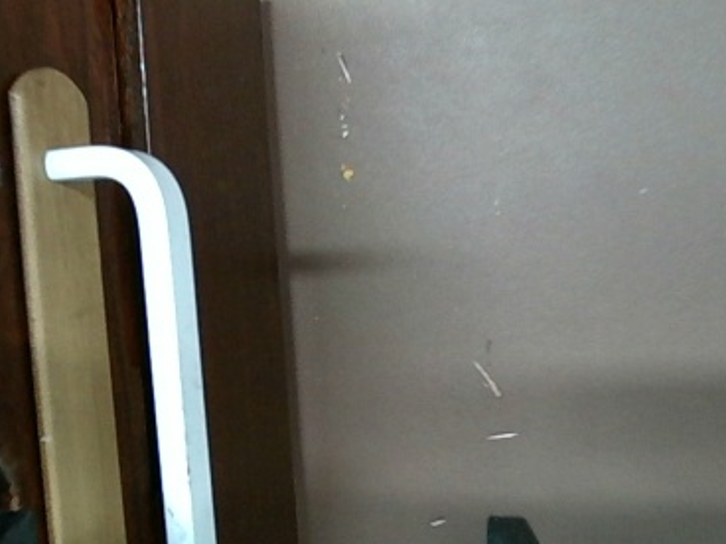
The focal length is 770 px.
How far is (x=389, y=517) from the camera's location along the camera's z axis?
1.090 ft

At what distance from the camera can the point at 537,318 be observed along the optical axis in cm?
31.0

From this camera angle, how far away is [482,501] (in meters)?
0.322

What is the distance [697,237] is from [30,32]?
23.9cm

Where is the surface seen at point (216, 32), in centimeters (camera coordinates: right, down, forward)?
(-5.3, -8.7, 27.2)

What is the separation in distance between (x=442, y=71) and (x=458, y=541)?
0.637 ft

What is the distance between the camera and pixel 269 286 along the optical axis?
0.314 meters

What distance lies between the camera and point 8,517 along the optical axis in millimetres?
141

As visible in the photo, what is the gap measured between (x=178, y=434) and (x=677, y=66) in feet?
0.741

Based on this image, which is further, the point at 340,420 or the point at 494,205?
the point at 340,420

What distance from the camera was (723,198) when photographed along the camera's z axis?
0.948ft

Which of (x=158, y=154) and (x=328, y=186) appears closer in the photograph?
(x=158, y=154)

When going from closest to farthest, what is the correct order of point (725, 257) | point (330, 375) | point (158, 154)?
point (158, 154) < point (725, 257) < point (330, 375)

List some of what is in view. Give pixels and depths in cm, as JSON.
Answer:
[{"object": "white handle", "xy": [170, 434], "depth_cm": 17.7}]

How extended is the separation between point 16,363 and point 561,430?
0.217m

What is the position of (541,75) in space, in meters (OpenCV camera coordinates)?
(0.069, -0.077, 0.300)

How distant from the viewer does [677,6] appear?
28.6 centimetres

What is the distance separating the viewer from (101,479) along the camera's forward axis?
0.623ft
